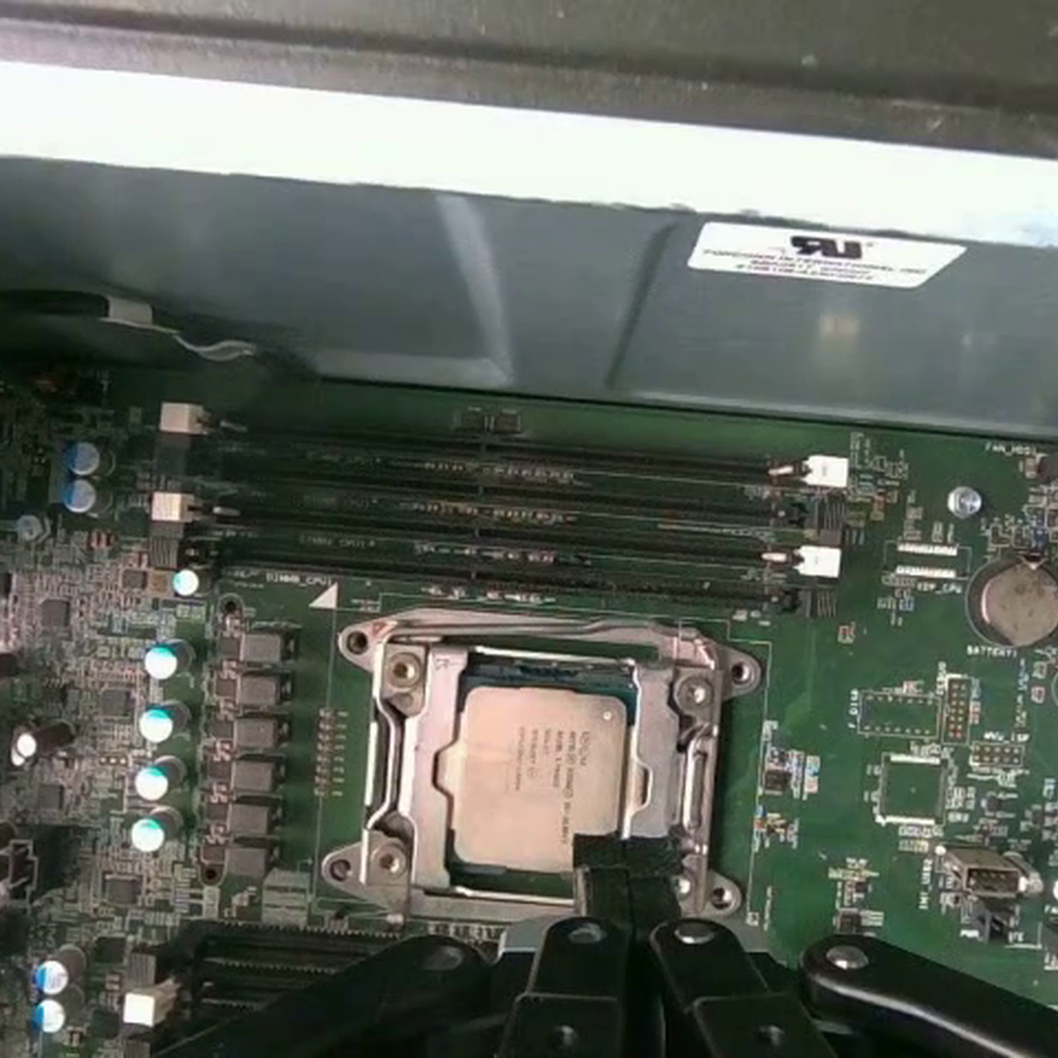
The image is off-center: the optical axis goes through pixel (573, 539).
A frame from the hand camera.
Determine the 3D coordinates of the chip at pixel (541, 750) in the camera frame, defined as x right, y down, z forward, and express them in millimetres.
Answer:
(-8, 50, 209)
